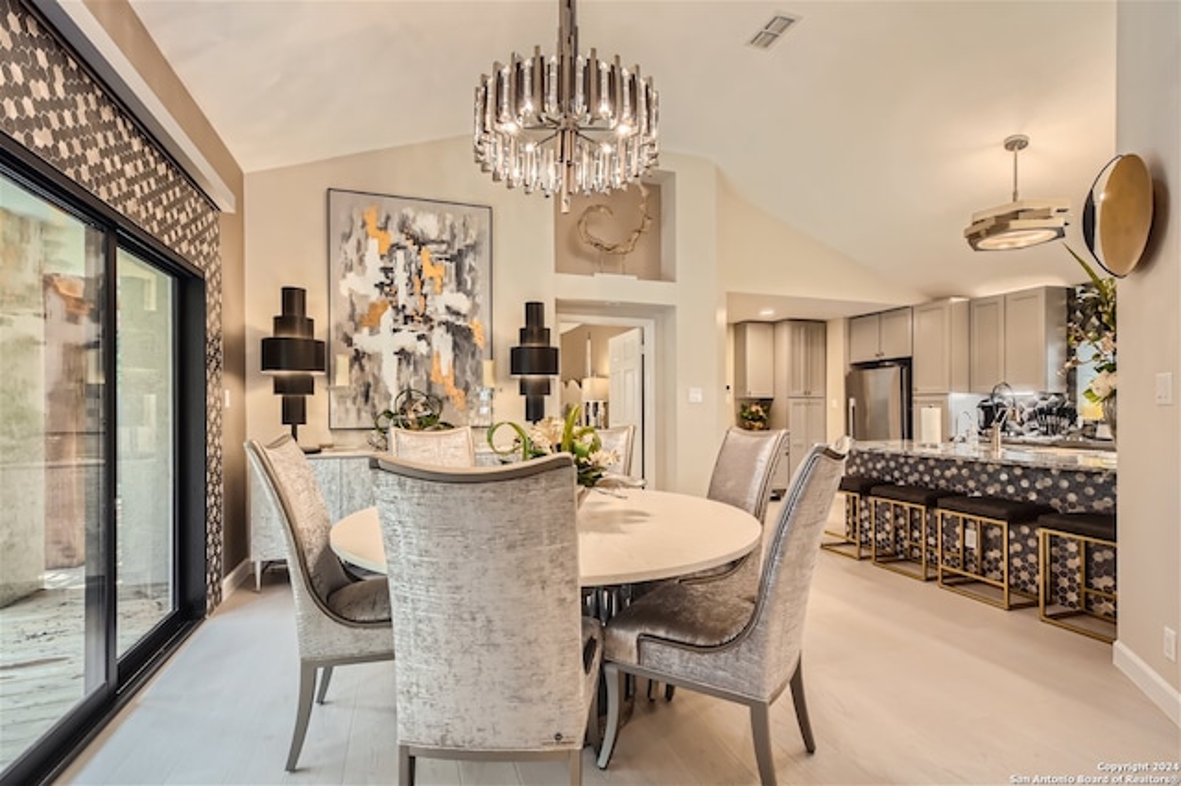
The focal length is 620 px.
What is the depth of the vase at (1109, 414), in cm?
303.6
